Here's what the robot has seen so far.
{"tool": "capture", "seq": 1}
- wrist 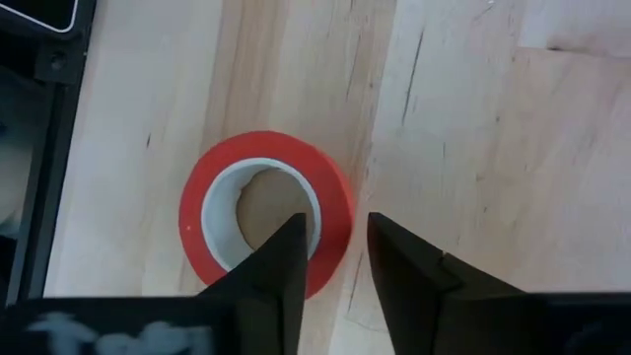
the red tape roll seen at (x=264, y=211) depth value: 12.0 cm
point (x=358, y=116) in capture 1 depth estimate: 12.3 cm
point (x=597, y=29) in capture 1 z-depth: 11.0 cm
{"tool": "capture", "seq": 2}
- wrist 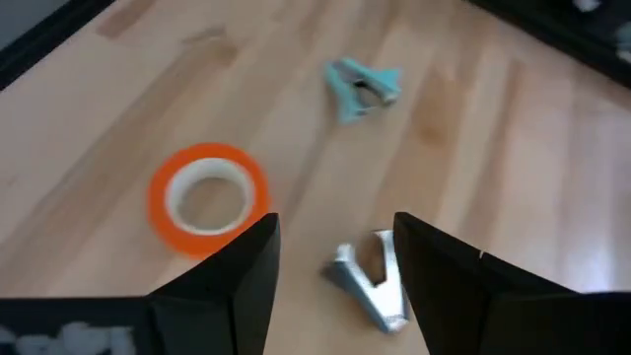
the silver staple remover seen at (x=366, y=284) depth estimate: 18.0 cm
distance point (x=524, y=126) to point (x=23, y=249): 35.3 cm
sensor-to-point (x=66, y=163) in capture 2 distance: 17.7 cm
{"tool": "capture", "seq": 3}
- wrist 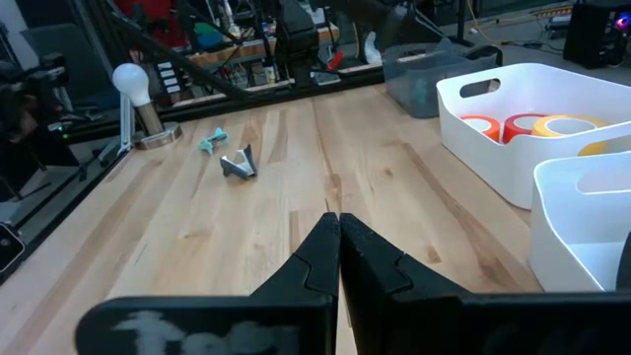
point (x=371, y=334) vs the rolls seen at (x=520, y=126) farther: the rolls seen at (x=520, y=126)
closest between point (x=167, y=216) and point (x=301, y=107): point (x=167, y=216)
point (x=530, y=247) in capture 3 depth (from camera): 26.6 cm
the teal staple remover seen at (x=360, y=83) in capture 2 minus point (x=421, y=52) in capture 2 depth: -4.6 cm
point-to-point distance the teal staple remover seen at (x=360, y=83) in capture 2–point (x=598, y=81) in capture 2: 27.1 cm
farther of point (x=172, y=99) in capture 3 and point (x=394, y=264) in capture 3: point (x=172, y=99) in capture 3
